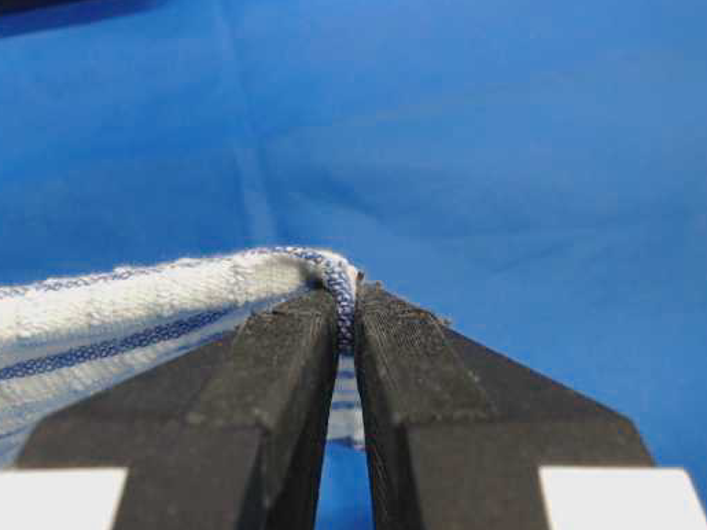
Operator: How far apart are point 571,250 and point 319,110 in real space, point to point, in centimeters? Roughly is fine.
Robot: 11 cm.
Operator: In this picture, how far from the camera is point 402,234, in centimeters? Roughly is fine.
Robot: 32 cm.
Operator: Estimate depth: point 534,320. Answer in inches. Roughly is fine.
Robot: 12 in.
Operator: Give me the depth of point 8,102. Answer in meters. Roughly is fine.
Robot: 0.36 m.
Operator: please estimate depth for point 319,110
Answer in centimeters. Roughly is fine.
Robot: 35 cm.
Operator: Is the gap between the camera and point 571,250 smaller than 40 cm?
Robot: Yep.
